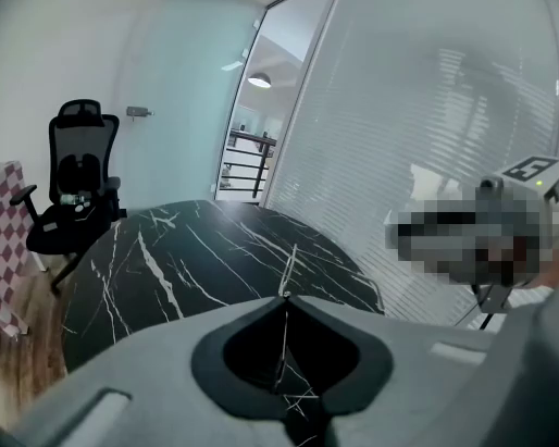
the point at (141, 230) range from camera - 0.39 m
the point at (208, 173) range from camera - 1.64 m
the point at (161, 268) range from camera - 0.33 m
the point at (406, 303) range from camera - 0.48 m
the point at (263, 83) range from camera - 1.85 m
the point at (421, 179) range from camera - 0.43 m
